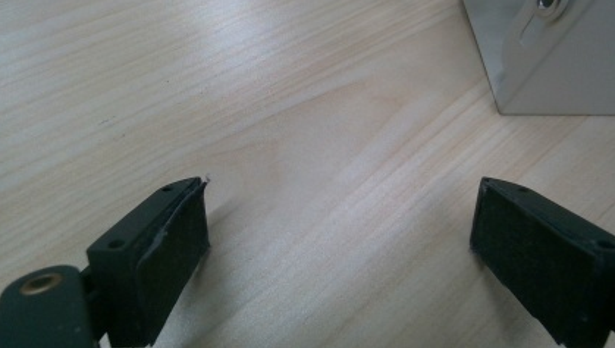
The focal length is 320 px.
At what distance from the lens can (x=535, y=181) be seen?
12.6 cm

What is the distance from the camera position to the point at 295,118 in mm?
138

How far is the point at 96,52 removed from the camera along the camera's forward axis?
154 mm

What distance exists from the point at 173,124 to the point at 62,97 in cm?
5.5

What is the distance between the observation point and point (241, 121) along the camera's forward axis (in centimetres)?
13.7

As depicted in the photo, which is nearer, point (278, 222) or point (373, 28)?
point (278, 222)

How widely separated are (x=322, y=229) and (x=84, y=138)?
106 mm

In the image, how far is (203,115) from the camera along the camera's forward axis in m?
0.14

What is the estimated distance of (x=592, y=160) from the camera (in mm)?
130

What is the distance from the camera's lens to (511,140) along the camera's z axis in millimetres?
134

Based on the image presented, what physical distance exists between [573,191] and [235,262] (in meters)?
0.13

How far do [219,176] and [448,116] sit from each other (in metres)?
0.10

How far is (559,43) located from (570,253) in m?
0.08

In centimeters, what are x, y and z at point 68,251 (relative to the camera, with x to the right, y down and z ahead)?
(-8.4, 2.7, 11.1)

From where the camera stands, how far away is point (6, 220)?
0.380 feet

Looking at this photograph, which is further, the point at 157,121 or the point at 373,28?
the point at 373,28

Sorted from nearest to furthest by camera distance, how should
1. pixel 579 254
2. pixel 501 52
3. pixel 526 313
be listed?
pixel 579 254 < pixel 526 313 < pixel 501 52

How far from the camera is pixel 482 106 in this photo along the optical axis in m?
0.14

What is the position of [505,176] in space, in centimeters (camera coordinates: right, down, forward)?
(7.9, 0.1, 12.7)

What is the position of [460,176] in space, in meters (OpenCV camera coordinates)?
(0.061, 0.001, 0.126)

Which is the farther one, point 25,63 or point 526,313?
point 25,63

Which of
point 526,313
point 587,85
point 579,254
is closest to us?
point 579,254

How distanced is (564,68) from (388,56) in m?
0.07
